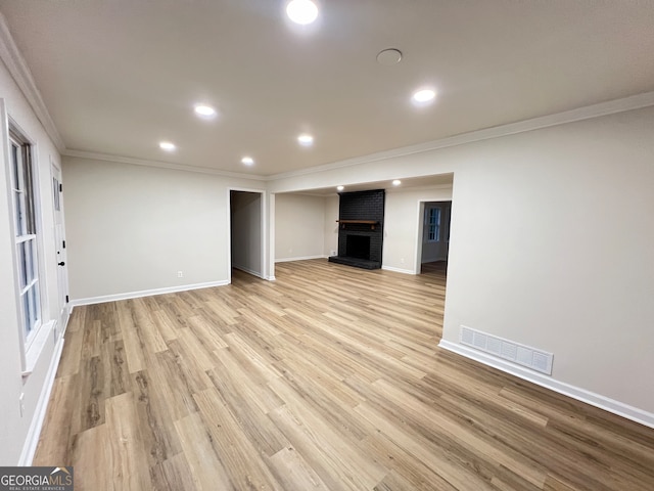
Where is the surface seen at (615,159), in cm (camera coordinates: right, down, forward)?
(225, -67, 200)

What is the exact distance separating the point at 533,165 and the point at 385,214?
526 cm

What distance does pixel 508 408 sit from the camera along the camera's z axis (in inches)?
81.7

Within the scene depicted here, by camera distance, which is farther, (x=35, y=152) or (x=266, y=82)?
(x=35, y=152)

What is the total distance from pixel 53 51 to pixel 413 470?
3207 mm

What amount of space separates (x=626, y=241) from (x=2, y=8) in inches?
158

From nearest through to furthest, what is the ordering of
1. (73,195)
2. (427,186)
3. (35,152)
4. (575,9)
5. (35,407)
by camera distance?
1. (575,9)
2. (35,407)
3. (35,152)
4. (73,195)
5. (427,186)

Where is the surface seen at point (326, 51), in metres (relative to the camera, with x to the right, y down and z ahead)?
(0.00, -1.07, 1.42)

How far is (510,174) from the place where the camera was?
2508 millimetres

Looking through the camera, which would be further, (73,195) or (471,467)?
(73,195)

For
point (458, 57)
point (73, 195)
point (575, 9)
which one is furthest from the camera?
point (73, 195)

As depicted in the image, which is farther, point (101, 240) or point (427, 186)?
point (427, 186)

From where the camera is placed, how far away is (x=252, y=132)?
9.28 feet

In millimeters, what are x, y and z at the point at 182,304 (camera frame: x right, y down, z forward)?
(-2411, 980, 4285)

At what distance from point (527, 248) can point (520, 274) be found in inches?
10.4

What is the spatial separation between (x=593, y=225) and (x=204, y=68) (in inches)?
124

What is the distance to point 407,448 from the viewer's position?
65.9 inches

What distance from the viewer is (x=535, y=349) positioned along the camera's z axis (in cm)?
242

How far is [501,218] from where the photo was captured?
8.48 ft

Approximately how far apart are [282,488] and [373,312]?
2910 millimetres

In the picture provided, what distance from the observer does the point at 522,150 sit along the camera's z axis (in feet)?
7.96

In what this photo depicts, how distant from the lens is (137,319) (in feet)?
11.8

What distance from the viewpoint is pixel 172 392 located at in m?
2.16
